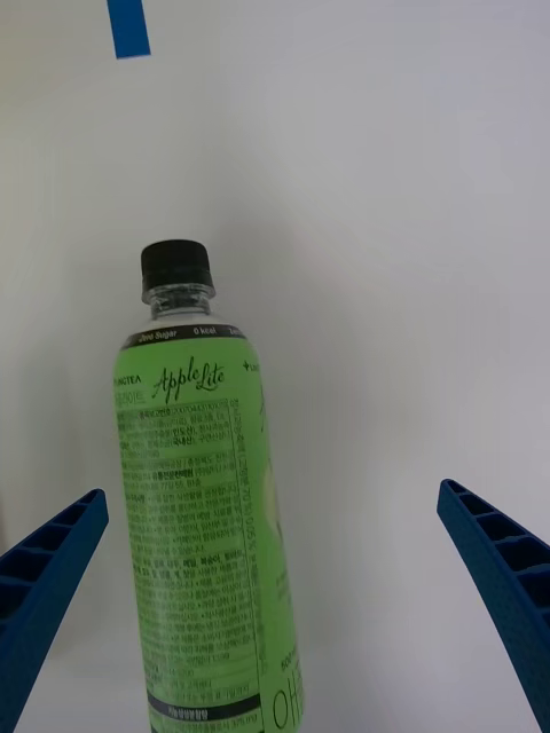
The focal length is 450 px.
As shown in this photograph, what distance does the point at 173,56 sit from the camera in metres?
0.246

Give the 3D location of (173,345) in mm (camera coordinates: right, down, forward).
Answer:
(-38, -8, 170)

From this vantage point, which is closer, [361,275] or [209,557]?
[209,557]

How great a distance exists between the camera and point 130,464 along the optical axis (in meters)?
0.174

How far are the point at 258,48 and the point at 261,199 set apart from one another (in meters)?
0.089

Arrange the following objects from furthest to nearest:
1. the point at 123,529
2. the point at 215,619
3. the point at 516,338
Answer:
1. the point at 516,338
2. the point at 123,529
3. the point at 215,619

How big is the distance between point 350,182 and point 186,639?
0.230 metres

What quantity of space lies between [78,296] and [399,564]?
0.215 m

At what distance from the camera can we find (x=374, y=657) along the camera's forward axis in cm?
22.4

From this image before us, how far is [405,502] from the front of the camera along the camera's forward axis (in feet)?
0.762

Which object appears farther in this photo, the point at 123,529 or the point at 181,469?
the point at 123,529

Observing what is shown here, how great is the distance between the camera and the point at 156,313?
0.192 metres

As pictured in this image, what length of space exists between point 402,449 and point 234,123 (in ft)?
0.652

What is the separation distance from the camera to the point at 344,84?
25.1cm

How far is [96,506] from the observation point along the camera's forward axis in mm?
140

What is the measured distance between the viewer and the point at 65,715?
0.701ft

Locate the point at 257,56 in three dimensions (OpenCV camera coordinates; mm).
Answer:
(-9, -175, 250)

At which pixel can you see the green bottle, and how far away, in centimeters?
(201, 504), 16.4 centimeters
